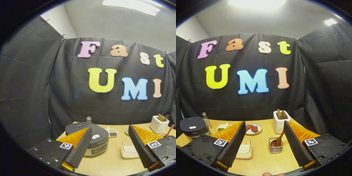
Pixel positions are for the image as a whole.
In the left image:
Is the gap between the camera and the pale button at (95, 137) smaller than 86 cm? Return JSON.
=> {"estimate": true}
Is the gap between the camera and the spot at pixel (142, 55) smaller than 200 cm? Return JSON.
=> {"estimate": true}
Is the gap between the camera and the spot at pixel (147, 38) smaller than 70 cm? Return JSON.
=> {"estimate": false}
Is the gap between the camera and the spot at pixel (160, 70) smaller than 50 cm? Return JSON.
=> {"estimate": false}
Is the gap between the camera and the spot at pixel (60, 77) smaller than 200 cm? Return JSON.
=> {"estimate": true}
